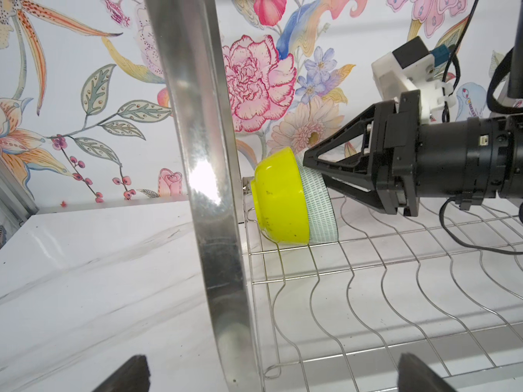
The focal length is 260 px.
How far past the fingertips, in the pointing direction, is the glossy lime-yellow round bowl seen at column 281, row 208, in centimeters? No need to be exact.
approximately 18 centimeters
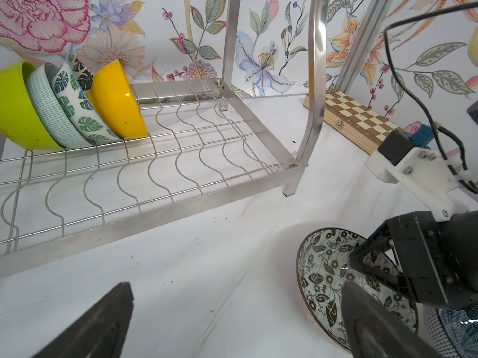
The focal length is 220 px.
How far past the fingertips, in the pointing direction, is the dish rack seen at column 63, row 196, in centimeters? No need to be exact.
approximately 20 centimeters
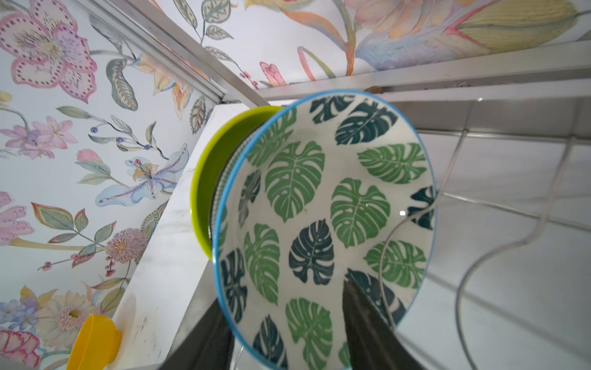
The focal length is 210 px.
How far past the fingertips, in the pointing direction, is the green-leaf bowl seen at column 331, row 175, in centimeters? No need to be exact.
approximately 6 centimeters
